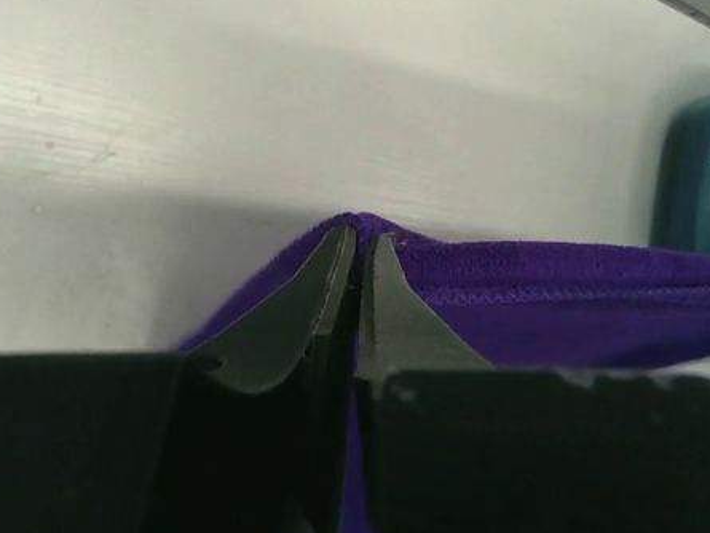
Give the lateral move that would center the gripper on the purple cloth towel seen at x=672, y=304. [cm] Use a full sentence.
The left-right offset of the purple cloth towel seen at x=672, y=304 with respect to the end effector is 11.5 centimetres right.

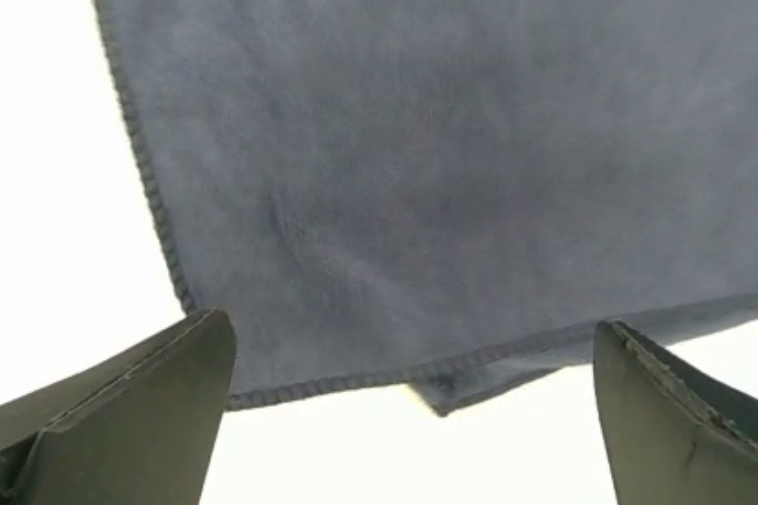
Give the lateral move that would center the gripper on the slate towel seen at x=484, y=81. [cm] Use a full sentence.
The left-right offset of the slate towel seen at x=484, y=81 with respect to the end effector is 2.0 centimetres right.

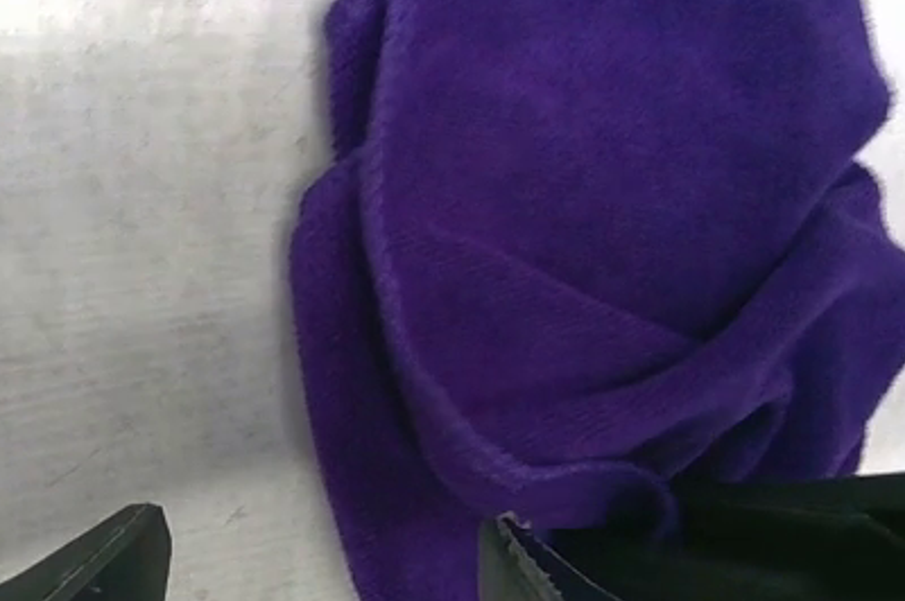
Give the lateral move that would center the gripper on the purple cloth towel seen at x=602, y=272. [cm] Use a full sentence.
The left-right offset of the purple cloth towel seen at x=602, y=272 with respect to the end effector is 5.6 centimetres right.

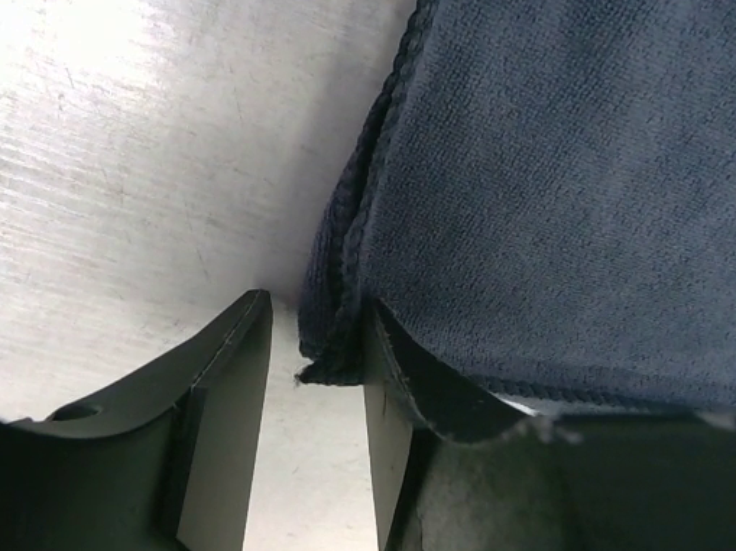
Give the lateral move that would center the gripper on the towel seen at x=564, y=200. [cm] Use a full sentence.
The left-right offset of the towel seen at x=564, y=200 with respect to the end effector is 6.0 centimetres right.

